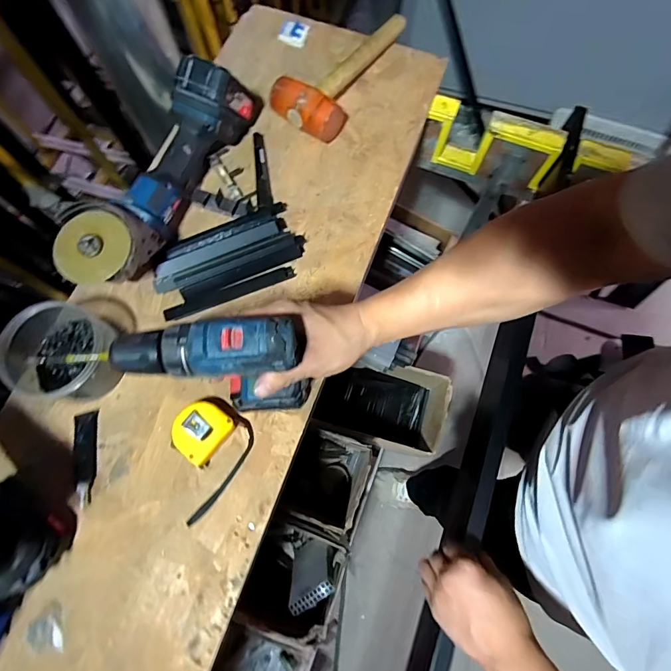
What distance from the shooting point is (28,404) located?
20.07 inches

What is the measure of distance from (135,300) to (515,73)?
1564 millimetres

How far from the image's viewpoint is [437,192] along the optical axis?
175.4 centimetres

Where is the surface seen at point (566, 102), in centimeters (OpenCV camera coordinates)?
(84.1, -84.9, 147.0)

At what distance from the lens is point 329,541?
84.9 cm

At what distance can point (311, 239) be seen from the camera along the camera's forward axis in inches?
23.39

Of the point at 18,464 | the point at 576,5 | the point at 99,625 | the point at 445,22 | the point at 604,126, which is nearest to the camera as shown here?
the point at 99,625

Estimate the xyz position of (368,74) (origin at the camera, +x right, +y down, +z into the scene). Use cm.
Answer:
(5.6, -44.3, 68.4)

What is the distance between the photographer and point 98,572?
18.41 inches

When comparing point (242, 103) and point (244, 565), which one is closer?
point (244, 565)

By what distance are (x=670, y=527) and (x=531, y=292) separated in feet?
0.646

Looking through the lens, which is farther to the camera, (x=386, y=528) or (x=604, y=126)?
(x=604, y=126)

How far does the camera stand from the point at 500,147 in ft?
2.266

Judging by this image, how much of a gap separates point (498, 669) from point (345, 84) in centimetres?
77.9

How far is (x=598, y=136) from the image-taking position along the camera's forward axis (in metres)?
1.525

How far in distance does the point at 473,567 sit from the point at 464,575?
0.49 inches

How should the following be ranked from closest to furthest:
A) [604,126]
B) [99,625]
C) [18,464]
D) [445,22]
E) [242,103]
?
1. [99,625]
2. [18,464]
3. [242,103]
4. [445,22]
5. [604,126]

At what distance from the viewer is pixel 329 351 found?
0.373m

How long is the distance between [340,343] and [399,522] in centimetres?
111.0

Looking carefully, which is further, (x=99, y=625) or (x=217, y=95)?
(x=217, y=95)

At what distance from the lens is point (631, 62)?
1287mm

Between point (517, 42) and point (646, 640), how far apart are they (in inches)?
66.37

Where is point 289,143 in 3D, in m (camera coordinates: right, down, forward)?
(-0.073, -0.308, 0.646)
